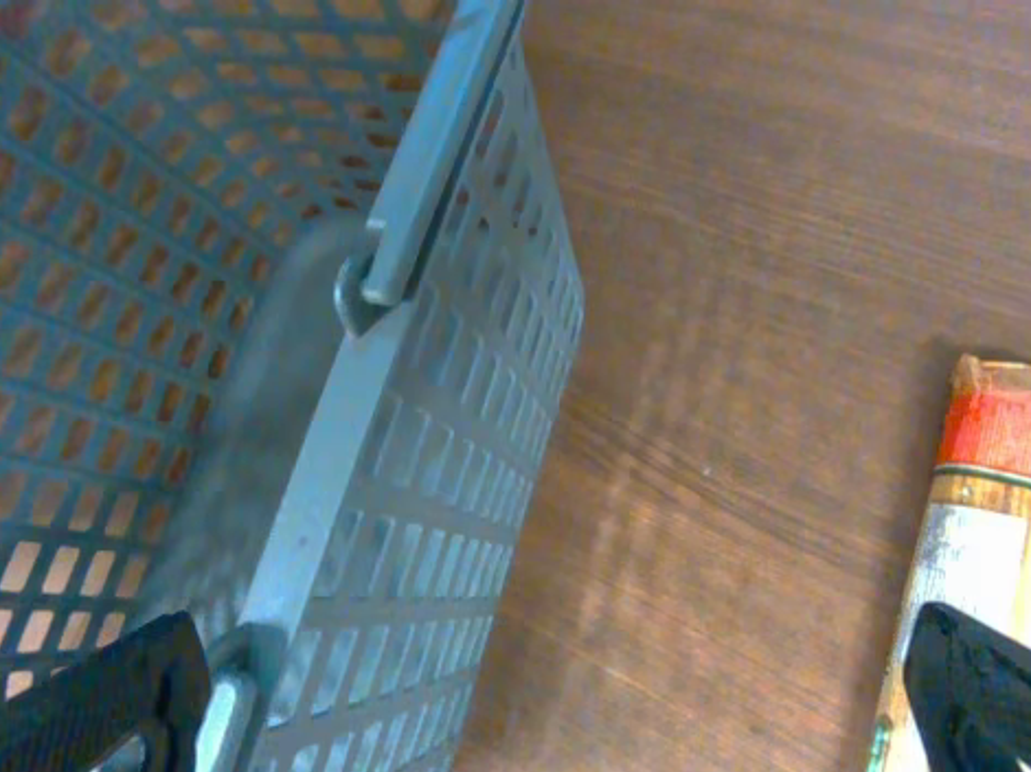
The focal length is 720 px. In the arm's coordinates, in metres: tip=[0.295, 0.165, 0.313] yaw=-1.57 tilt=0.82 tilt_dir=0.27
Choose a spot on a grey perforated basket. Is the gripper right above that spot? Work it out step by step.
Grey perforated basket: at (176, 176)
Where the gripper would land: (719, 643)
Error right in the image ≈ -0.268 m
Error up in the image ≈ 0.239 m
Image right, in the arm's axes = (cos(yaw), sin(yaw)) = (cos(-1.57), sin(-1.57)) = (0.001, -1.000)
Image up, in the arm's axes = (-sin(yaw), cos(yaw)) = (1.000, 0.001)
Move = error right × image right + error up × image up = -0.268 × (0.001, -1.000) + 0.239 × (1.000, 0.001) = (0.239, 0.268) m
Goal = tip + move = (0.295, 0.165) + (0.239, 0.268) = (0.534, 0.433) m
Distance to move = √(0.239² + 0.268²) = 0.359 m
Lined up (within 0.02 m)? 0.359 ≥ 0.02, so no
